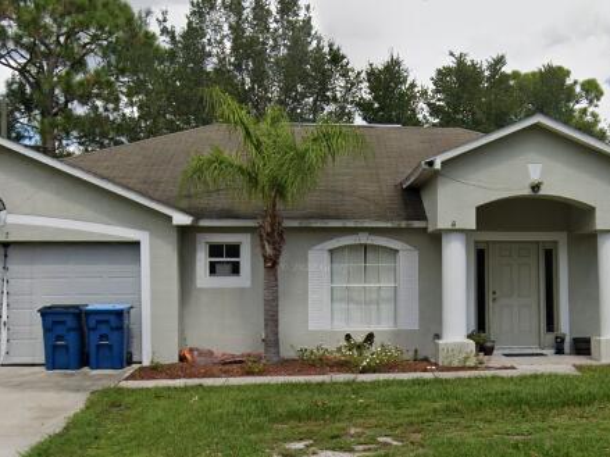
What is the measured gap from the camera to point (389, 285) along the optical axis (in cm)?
1358

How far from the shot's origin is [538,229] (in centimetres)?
1411

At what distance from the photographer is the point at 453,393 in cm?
971

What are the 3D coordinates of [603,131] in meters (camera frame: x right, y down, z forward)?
(14.92, -4.86, 39.47)

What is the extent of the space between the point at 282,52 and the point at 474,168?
75.8 feet

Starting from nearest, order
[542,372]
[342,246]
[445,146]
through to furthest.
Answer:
[542,372]
[342,246]
[445,146]

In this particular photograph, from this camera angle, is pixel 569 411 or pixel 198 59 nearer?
pixel 569 411

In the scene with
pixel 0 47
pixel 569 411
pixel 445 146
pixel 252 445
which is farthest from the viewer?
pixel 0 47

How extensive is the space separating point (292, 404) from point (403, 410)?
1.27 m

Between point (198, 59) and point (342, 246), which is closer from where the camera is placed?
point (342, 246)

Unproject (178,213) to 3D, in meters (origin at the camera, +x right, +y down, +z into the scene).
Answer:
(-1.95, -0.24, 12.52)

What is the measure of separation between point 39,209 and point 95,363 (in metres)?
2.59

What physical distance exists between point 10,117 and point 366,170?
74.2 ft

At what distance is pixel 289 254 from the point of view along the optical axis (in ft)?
44.2

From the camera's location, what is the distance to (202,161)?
11800mm

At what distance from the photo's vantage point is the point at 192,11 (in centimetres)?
3536

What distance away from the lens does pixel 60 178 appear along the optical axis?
12741 millimetres

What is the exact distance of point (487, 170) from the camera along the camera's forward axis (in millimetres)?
12694

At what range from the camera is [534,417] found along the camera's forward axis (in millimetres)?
8545

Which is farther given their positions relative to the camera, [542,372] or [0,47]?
[0,47]

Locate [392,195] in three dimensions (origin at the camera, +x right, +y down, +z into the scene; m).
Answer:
(1.58, -0.60, 14.38)

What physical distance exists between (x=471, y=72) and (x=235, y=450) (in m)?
31.7

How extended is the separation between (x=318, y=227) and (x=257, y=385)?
3.44 meters
